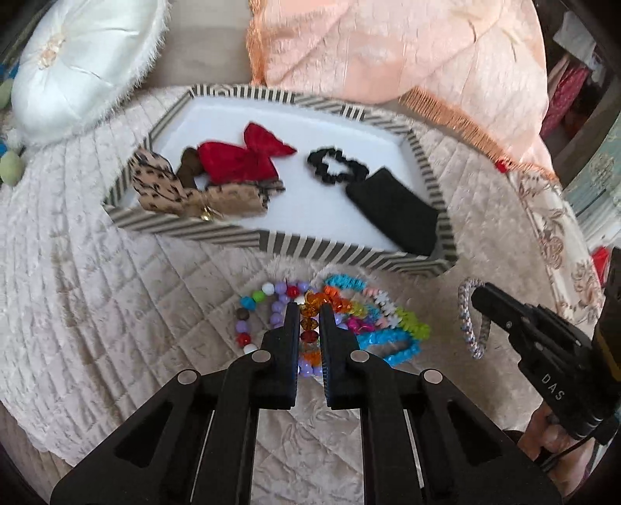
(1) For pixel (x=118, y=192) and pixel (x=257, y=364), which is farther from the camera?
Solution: pixel (x=118, y=192)
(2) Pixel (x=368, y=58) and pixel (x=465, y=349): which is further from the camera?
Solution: pixel (x=368, y=58)
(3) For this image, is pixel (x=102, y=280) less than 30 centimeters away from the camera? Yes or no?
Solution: Yes.
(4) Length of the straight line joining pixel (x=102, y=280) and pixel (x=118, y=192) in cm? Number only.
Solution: 8.0
